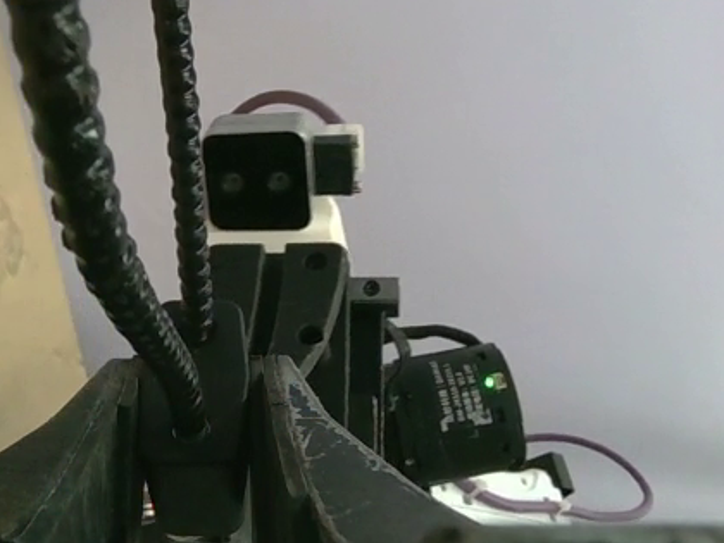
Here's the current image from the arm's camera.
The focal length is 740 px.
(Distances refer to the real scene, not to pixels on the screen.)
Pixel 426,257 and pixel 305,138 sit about 50.1 cm from each other.
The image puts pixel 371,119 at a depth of 74.1 cm.
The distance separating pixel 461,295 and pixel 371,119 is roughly 19.8 cm.
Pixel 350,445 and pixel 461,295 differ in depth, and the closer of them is pixel 350,445.
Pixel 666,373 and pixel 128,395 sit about 76.0 cm from each other.
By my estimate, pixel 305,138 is 27.3 cm from the camera.
